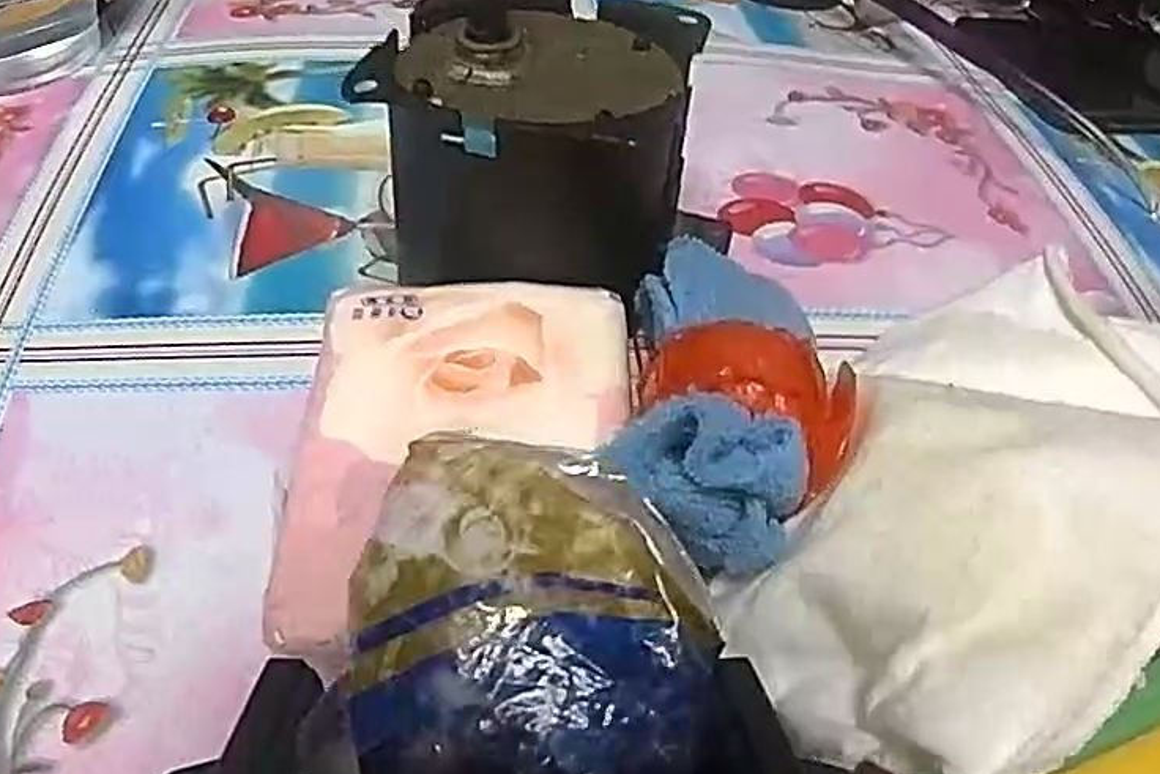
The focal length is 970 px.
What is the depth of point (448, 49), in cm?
18.0
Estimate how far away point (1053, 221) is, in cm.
25.5
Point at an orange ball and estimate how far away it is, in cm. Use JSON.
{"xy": [744, 379], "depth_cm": 14.9}
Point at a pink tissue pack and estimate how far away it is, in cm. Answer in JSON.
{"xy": [468, 379], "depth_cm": 16.3}
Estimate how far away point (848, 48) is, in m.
0.322
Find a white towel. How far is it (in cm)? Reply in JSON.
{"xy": [1004, 568], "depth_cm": 12.1}
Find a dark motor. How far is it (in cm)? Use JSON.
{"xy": [539, 142], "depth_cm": 16.3}
